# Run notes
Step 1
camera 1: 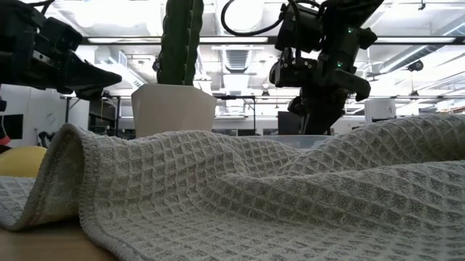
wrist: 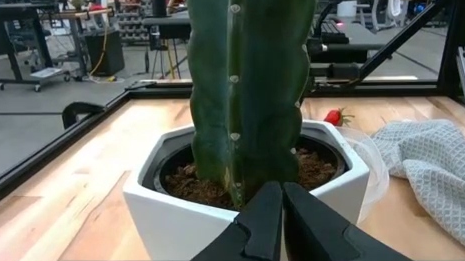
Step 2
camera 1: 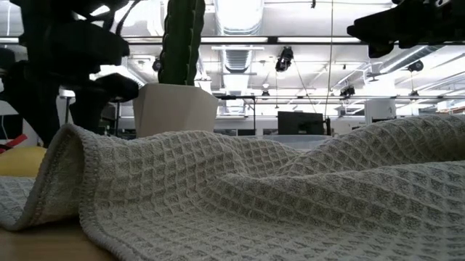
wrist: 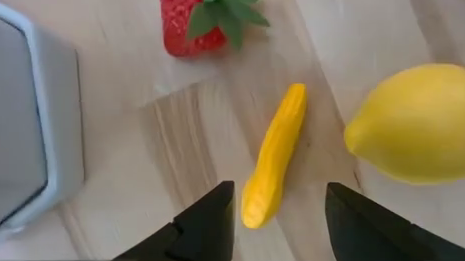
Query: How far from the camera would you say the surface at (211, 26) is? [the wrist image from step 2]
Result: I'd estimate 12 cm.
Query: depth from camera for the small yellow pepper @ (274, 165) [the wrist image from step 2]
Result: Roughly 14 cm.
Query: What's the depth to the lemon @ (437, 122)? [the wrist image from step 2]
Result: Close to 10 cm.
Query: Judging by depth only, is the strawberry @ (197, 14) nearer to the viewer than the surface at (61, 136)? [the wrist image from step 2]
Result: Yes
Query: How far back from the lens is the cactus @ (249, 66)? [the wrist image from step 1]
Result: It's 16 cm away.
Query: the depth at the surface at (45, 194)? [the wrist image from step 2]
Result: 14 cm, roughly.
